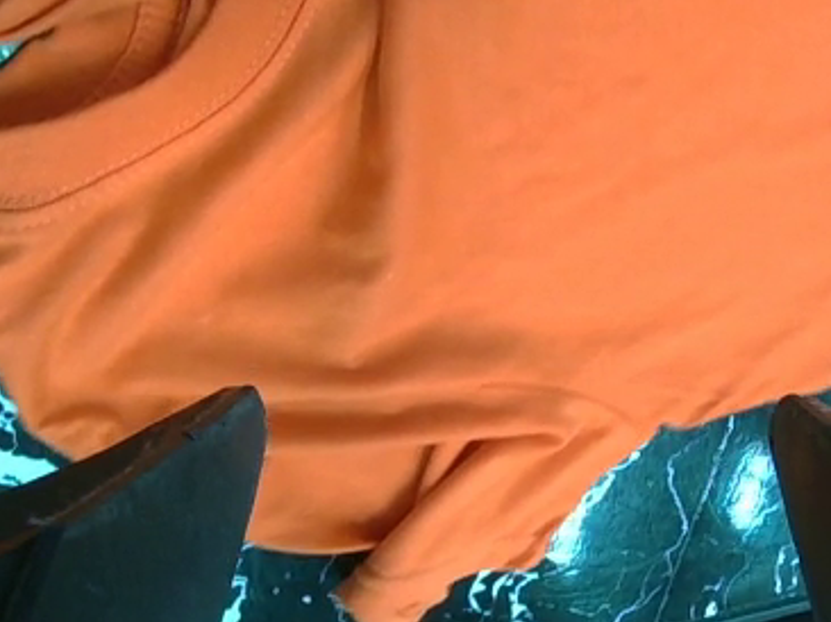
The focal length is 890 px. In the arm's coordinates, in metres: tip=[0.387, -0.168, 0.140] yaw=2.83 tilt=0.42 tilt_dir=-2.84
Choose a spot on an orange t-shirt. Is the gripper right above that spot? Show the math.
Orange t-shirt: pixel (523, 105)
Where the gripper would land: (369, 115)
Offset right in the image ≈ 0.045 m
Offset up in the image ≈ -0.003 m
Image right, in the arm's axes = (cos(yaw), sin(yaw)) = (cos(2.83), sin(2.83)) = (-0.952, 0.307)
Image up, in the arm's axes = (-sin(yaw), cos(yaw)) = (-0.307, -0.952)
Move = offset right * image right + offset up * image up = 0.045 * (-0.952, 0.307) + (-0.003) * (-0.307, -0.952) = (-0.042, 0.017) m
Target = tip + move = (0.387, -0.168) + (-0.042, 0.017) = (0.345, -0.151) m
Length of the move = sqrt((-0.042)^2 + 0.017^2) = 0.045 m
Lined up (within 0.02 m)? 0.045 >= 0.02, so no
